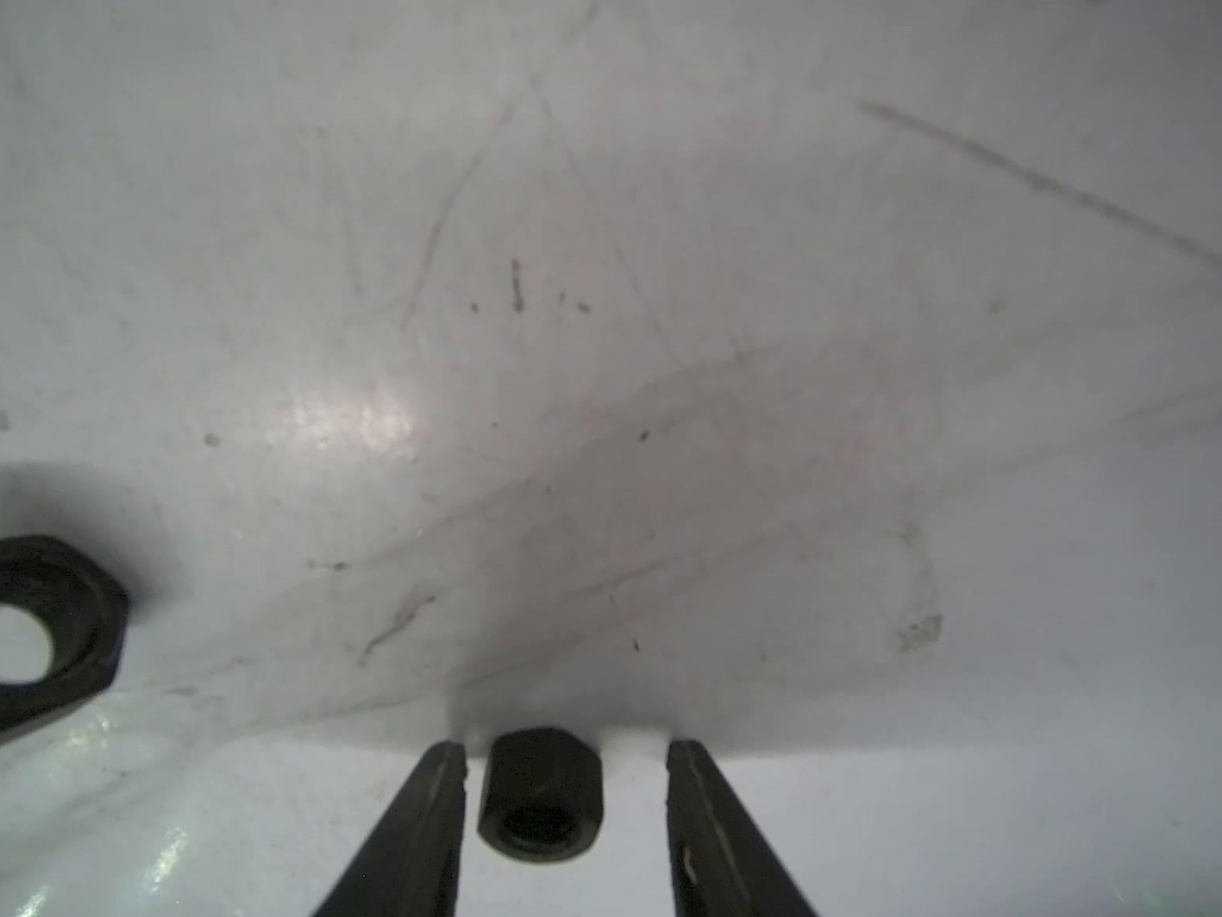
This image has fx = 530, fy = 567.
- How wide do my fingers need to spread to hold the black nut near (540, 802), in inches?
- 0.8 inches
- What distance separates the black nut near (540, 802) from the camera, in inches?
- 3.6 inches
